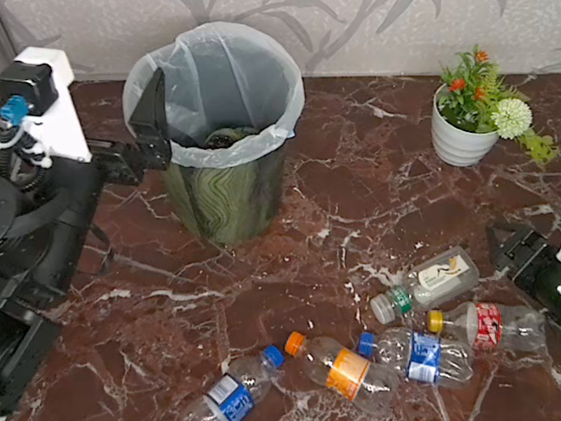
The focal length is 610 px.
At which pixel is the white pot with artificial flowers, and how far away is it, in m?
(474, 105), 0.995 m
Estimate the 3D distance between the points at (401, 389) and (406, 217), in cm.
28.4
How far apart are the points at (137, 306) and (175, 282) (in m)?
0.068
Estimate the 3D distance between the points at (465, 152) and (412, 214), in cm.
14.1
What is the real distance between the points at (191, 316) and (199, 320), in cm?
1.3
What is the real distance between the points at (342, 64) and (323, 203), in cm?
34.1
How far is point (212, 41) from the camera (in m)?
0.924
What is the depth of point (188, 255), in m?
0.983
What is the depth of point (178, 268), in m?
0.970
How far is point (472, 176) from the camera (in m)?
1.084
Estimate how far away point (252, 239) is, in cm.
100.1
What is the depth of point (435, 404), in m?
0.834
